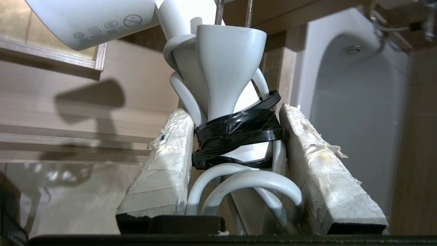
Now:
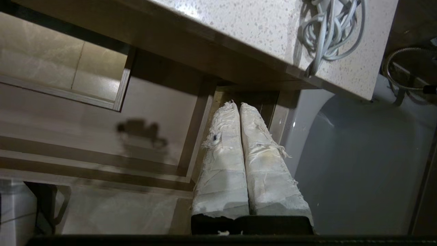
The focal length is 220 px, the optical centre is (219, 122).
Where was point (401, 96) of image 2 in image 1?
[383, 42]
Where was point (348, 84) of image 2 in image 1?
out of view
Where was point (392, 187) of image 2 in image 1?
[378, 137]
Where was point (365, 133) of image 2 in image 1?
[348, 90]
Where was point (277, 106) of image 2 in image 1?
[285, 49]
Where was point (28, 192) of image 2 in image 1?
out of view
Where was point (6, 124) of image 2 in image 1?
out of view
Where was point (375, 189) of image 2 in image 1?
[364, 142]
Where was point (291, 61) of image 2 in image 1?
out of view
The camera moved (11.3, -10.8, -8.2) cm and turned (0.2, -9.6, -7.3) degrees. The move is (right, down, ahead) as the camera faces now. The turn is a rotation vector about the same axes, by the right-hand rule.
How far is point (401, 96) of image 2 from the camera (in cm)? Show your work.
In image 1: (383, 42)
Lens distortion: small
Without the rotation = (383, 42) rotated by (-0.2, 9.6, 7.3) degrees = (460, 57)
Shift in x = 460 - 401 = 59 px
Pixels from centre = 460 - 219 = 241 px
Depth = (focal length * move right - pixels from centre * move ahead) / shift = (220 * 11.3 - 241 * (-8.2)) / 59 = (2486 - (-1976.2)) / 59 = 4462.2 / 59 = 75.6 cm
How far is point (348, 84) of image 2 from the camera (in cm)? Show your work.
In image 1: out of view, so can't triangulate
Depth: about 33.1 cm
